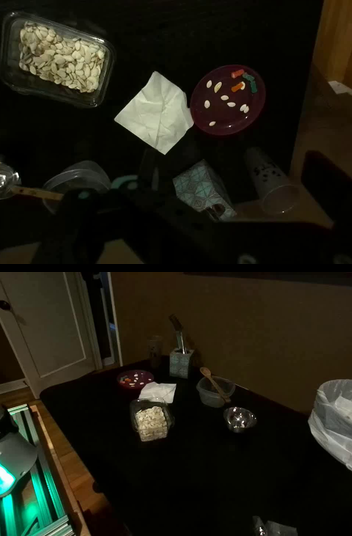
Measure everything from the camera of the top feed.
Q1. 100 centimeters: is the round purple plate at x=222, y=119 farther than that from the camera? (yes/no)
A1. no

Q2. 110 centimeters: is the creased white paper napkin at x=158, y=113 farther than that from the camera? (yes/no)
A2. no

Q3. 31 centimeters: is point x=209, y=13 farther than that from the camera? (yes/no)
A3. yes

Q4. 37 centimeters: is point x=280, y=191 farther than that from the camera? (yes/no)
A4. yes

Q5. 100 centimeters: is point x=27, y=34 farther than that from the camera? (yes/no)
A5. no

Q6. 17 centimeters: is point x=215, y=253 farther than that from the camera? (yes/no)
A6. no

